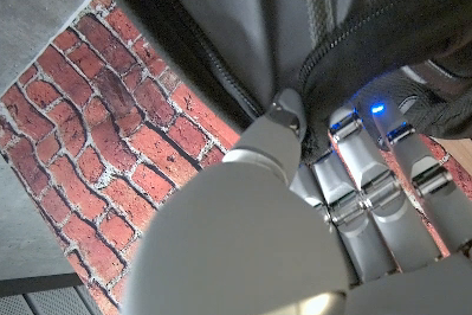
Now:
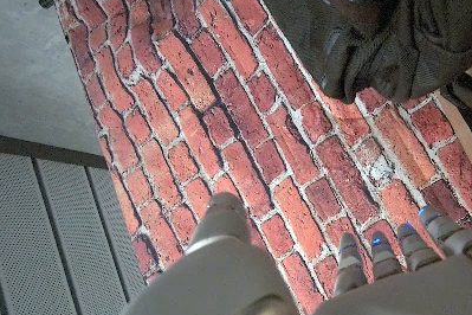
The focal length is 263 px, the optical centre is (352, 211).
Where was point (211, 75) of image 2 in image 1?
[194, 156]
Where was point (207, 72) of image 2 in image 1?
[190, 155]
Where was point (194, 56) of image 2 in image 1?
[173, 142]
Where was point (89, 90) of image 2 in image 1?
[45, 206]
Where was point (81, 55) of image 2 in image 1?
[28, 171]
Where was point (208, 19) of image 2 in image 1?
[183, 104]
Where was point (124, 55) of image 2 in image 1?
[88, 159]
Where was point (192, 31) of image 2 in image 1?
[167, 119]
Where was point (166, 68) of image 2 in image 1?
[142, 161]
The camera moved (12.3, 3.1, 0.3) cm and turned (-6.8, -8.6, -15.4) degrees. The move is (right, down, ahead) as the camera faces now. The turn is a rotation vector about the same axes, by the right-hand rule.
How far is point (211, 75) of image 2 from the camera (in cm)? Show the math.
In image 1: (194, 156)
Lens distortion: small, but non-square pixels can throw off triangulation
Estimated depth ≈ 65.0 cm
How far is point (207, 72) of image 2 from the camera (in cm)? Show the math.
In image 1: (190, 155)
Lens distortion: small, but non-square pixels can throw off triangulation
Estimated depth ≈ 65.0 cm
